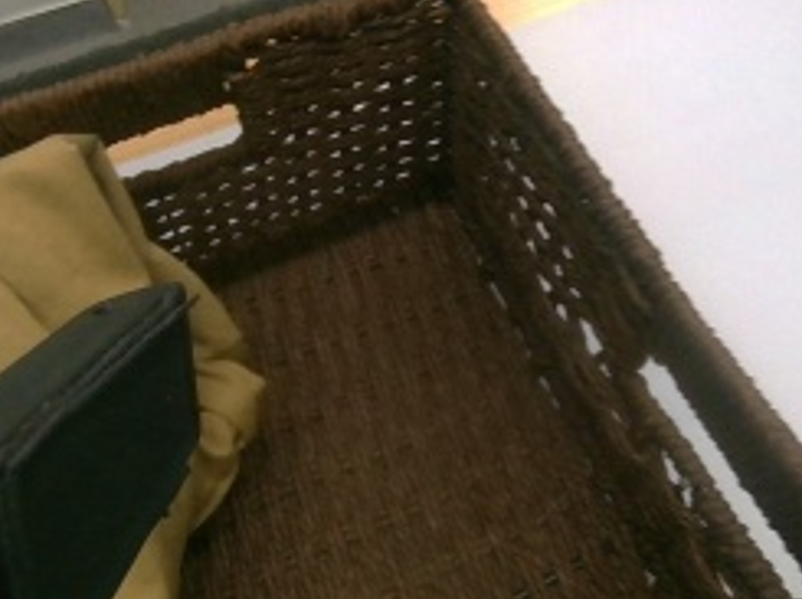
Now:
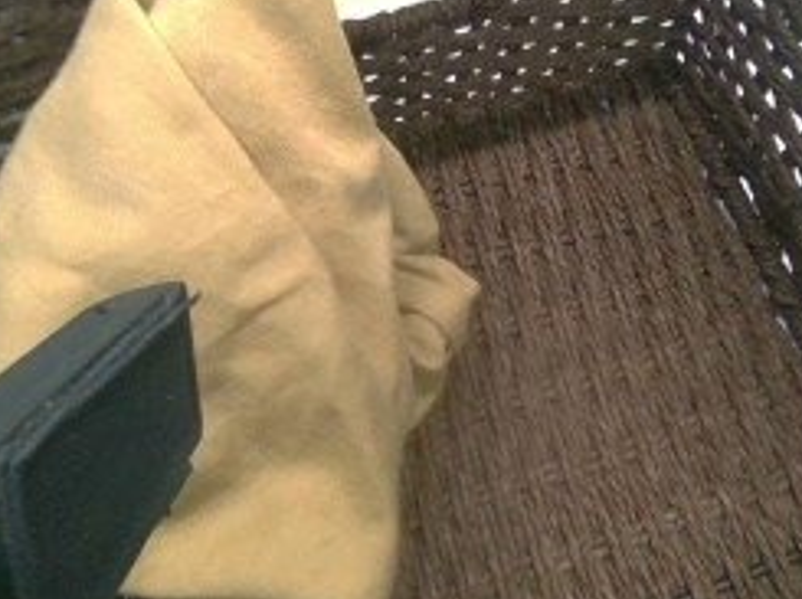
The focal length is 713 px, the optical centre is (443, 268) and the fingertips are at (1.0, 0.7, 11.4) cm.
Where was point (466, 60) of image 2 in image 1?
[260, 190]
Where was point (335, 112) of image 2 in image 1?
[103, 262]
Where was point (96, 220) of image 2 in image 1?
out of view
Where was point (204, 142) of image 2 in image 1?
out of view
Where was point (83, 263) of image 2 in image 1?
out of view
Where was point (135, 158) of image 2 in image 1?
out of view
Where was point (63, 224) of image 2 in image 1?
out of view
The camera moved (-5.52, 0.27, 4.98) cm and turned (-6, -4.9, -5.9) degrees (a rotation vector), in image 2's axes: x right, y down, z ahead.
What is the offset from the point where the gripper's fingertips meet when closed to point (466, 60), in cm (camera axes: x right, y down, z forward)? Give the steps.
In image 1: (260, 190)
Lens distortion: small
Without the rotation = (260, 190) rotated by (6, 4.9, 5.9) degrees = (334, 100)
Shift in x = 334 − 466 = -132 px
Pixels from centre = 334 − 443 = -109 px
Depth = (focal length × move right − pixels from centre × move ahead) / shift = (713 × (-5.52) − (-109) × 4.98) / (-132) = (-3935.76 − (-542.82)) / (-132) = -3392.94 / (-132) = 25.7 cm
Right of the camera = (x − centre x) × depth / focal length = (466 − 443) × 25.7 / 713 = 0.8 cm
Down from the camera = (y − centre y) × depth / focal length = (60 − 268) × 25.7 / 713 = -7.5 cm
From the fingertips = (right, down, depth) − fingertips = (0.8, -7.5, 25.7) − (1.0, 0.7, 11.4) = (-0.2, -8.2, 14.3) cm
Is that point where the fingertips would close? no
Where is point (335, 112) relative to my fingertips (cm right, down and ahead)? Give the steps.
In image 1: (103, 262)
Lens distortion: small
Without the rotation = (103, 262) rotated by (6, 4.9, 5.9) degrees = (179, 158)
Shift in x = 179 − 335 = -156 px
Pixels from centre = 179 − 443 = -264 px
Depth = (focal length × move right − pixels from centre × move ahead) / shift = (713 × (-5.52) − (-264) × 4.98) / (-156) = (-3935.76 − (-1314.72)) / (-156) = -2621.04 / (-156) = 16.8 cm
Right of the camera = (x − centre x) × depth / focal length = (335 − 443) × 16.8 / 713 = -2.5 cm
Down from the camera = (y − centre y) × depth / focal length = (112 − 268) × 16.8 / 713 = -3.7 cm
From the fingertips = (right, down, depth) − fingertips = (-2.5, -3.7, 16.8) − (1.0, 0.7, 11.4) = (-3.5, -4.4, 5.4) cm
Is that point where the fingertips would close? no
